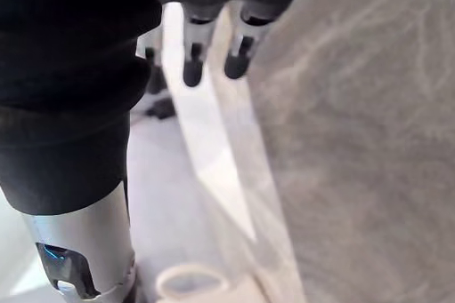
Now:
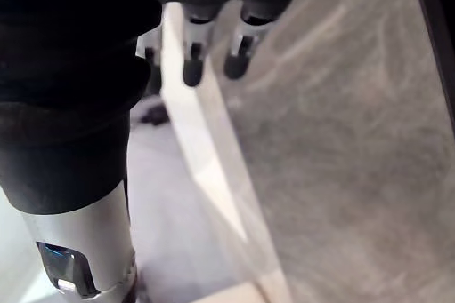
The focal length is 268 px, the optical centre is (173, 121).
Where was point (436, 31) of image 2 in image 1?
out of view
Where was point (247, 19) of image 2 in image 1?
on the gripper
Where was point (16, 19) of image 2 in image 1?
on the gripper
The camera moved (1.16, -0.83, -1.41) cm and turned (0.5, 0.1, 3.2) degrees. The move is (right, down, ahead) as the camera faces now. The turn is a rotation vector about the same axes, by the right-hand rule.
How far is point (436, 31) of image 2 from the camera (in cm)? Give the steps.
Match in image 1: out of view, so can't triangulate
Depth by eye ≈ 18.9 cm
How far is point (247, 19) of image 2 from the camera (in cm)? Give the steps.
Match in image 1: it moves with the camera, so can't triangulate
Depth by eye ≈ 12.5 cm
